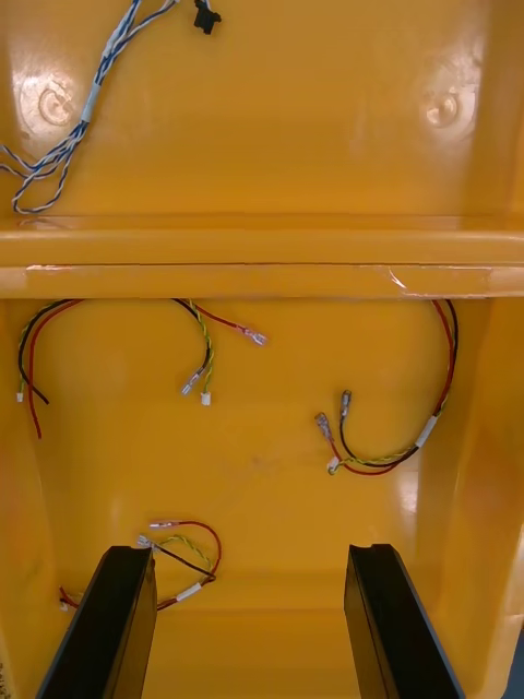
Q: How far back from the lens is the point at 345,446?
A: 11.7 inches
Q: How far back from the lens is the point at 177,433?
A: 11.5 inches
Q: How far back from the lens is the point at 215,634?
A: 13.3 inches
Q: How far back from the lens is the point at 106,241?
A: 7.5 inches
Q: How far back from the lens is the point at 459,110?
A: 9.2 inches
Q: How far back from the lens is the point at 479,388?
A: 11.3 inches
